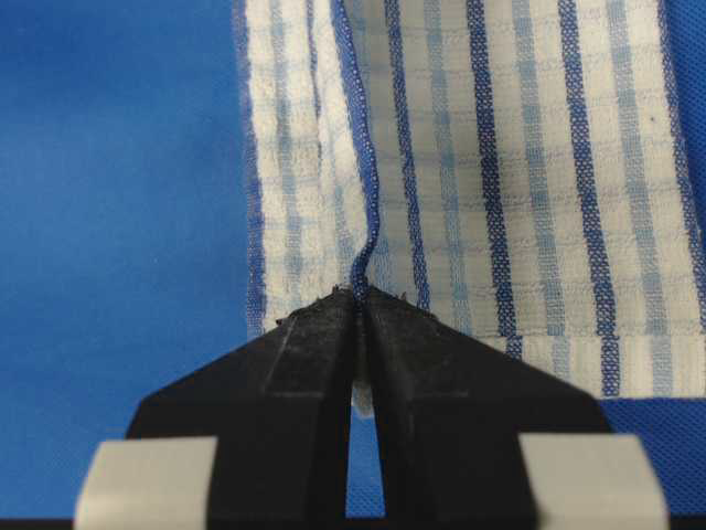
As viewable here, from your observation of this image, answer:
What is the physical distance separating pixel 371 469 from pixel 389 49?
0.421 feet

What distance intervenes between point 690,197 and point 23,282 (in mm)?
218

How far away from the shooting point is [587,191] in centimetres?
20.8

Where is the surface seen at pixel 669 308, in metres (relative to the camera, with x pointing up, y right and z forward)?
(-0.009, 0.089, 0.200)

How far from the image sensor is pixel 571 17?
0.212 m

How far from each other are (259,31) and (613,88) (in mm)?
112

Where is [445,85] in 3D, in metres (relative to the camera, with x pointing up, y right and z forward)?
(0.058, 0.030, 0.219)

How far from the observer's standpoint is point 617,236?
204 millimetres

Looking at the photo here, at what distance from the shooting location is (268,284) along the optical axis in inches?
9.01

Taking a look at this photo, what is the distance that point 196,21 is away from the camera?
24.8 centimetres

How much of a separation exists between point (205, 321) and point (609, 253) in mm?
128

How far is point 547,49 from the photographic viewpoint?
8.45 inches

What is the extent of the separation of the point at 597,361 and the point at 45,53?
0.708 feet

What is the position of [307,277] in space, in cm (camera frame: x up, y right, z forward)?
(-0.1, -1.3, 22.3)

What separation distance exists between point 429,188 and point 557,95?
4.7 centimetres

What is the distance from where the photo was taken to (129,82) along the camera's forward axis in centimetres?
25.1

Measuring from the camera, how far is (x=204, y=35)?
246 millimetres

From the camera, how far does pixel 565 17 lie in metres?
0.213
